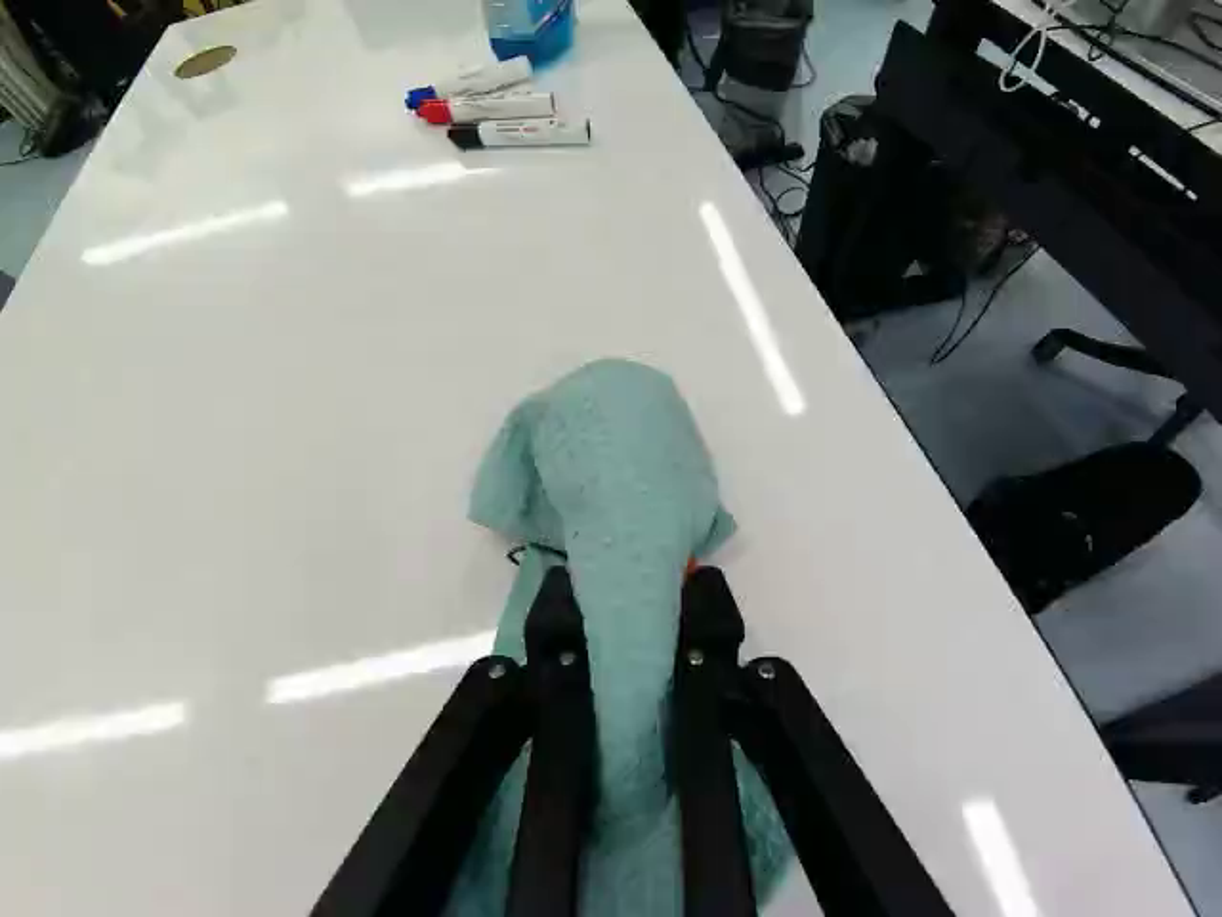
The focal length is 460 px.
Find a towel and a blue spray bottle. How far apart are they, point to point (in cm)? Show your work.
Towel: pixel (613, 461), depth ~ 14.8 cm
Blue spray bottle: pixel (529, 25), depth ~ 41.0 cm
Gap across the image ~ 41.9 cm
Depth gap = 41.0 - 14.8 = 26.2 cm
Straight-line distance = sqrt(gap across the image**2 + depth gap**2) = sqrt(41.9**2 + 26.2**2) = 49.4 cm
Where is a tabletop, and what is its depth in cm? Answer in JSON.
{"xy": [287, 440], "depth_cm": 25.3}
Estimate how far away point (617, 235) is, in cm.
32.3
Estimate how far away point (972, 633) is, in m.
0.20
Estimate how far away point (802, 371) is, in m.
0.26
